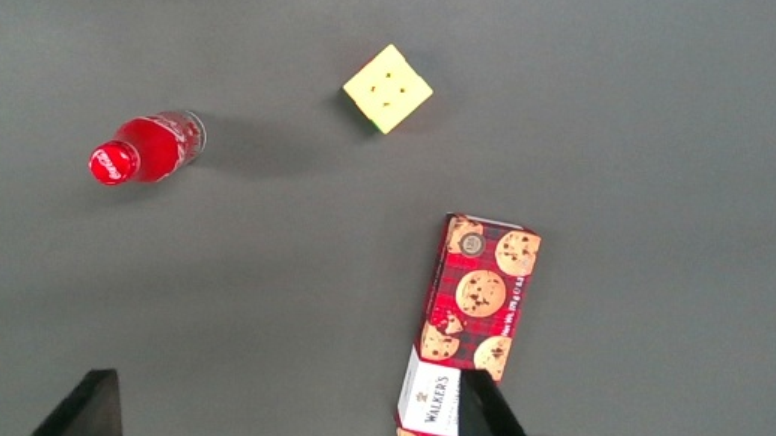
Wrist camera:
1. Suppose the puzzle cube @ <388, 88> is dragged straight away from the bottle @ <154, 145>. Which way does it move in the camera's view, left or right?
right
2. If a tool must reach the round red cap @ <114, 160> from the side facing the puzzle cube @ <388, 88>, is that right or left, from the camera's view?
right
